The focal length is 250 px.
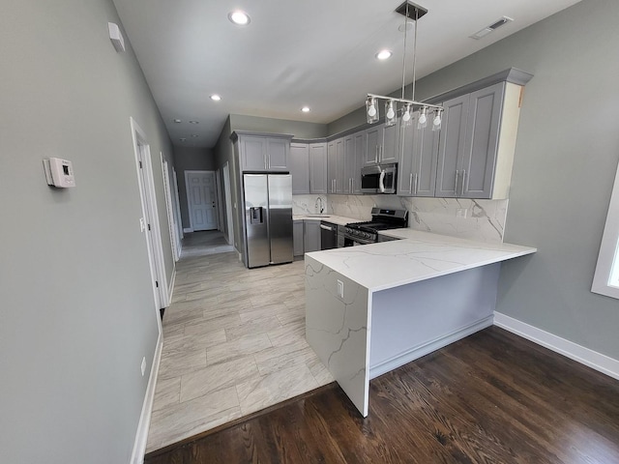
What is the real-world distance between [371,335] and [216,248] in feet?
16.9

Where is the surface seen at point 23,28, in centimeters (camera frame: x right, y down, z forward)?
(-93, -66, 80)

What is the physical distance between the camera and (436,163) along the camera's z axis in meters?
2.78

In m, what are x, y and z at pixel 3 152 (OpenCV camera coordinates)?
(-0.82, -0.22, 0.66)

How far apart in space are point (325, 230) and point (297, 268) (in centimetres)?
90

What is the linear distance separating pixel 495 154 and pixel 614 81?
0.82m

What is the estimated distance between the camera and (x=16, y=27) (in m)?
0.77

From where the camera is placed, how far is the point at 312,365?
215 centimetres

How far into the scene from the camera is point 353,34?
227 centimetres

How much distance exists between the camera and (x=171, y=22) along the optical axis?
2.09 m

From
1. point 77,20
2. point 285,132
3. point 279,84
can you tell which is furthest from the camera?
point 285,132

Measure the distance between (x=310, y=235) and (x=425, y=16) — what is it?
11.9ft

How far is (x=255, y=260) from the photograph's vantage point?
464 centimetres

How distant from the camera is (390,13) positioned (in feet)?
6.62

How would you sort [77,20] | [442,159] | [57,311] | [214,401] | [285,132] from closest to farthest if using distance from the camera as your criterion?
[57,311] → [77,20] → [214,401] → [442,159] → [285,132]

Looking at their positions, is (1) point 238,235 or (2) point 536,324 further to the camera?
(1) point 238,235

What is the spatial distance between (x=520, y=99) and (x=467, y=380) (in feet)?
8.47

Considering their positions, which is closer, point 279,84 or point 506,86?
point 506,86

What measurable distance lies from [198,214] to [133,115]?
6.61 m

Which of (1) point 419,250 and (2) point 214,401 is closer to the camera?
(2) point 214,401

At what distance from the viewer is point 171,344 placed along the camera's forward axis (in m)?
2.46

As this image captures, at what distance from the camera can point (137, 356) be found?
5.42 feet

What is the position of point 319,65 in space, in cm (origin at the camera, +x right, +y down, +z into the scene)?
(12, -193, 285)
